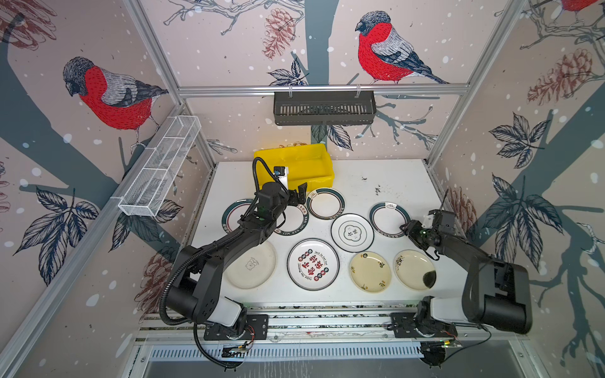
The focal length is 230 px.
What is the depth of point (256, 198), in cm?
67.8
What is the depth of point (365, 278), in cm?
83.6
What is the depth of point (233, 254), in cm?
53.0
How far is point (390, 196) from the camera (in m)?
1.109
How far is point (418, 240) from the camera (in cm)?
82.2
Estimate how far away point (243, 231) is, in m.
0.587
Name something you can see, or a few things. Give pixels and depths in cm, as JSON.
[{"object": "white plate red characters", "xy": [313, 264], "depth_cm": 88.0}]
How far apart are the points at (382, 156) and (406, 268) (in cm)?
62.9
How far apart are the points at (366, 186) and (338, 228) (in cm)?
28.7
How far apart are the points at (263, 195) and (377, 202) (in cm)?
61.5
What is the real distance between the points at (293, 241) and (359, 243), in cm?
26.9
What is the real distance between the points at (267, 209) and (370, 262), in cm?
47.9
